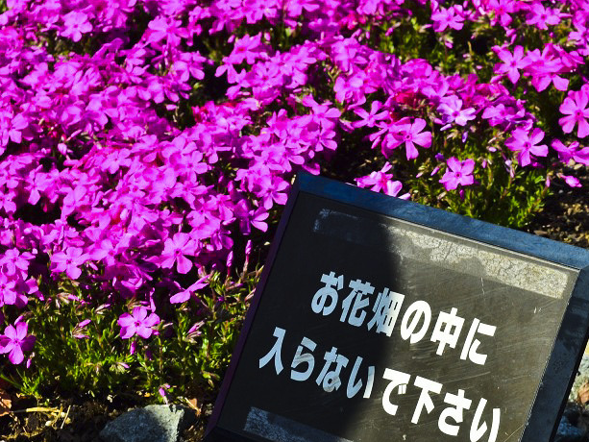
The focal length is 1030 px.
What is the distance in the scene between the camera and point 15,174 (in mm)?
4154

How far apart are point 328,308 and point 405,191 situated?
71.3 inches

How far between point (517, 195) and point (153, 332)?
5.40 feet

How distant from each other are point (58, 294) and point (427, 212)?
174 cm

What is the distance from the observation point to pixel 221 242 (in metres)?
3.75

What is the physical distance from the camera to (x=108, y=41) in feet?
17.4

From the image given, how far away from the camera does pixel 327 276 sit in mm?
2538

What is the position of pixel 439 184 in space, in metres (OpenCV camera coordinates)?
(0.60, -0.15, 4.24)

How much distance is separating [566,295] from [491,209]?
6.03 ft

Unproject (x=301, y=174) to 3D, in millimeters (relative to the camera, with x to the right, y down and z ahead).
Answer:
(17, -119, 2643)

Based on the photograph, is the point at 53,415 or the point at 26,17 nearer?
the point at 53,415

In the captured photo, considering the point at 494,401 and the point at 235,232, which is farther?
the point at 235,232

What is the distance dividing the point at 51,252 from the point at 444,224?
1.91 m

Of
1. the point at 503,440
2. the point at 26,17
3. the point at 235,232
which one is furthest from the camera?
the point at 26,17

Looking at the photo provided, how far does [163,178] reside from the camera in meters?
3.89

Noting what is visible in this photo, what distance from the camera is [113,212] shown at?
385 cm

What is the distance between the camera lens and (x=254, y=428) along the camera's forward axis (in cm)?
253

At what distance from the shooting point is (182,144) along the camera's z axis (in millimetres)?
4012

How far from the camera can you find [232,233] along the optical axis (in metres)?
4.19

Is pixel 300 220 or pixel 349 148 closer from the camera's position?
pixel 300 220

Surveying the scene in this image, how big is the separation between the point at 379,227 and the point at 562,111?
2023mm

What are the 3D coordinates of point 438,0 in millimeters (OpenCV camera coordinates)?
(730, -1114, 5243)

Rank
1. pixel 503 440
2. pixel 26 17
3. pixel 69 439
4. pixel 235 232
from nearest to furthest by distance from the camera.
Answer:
pixel 503 440, pixel 69 439, pixel 235 232, pixel 26 17
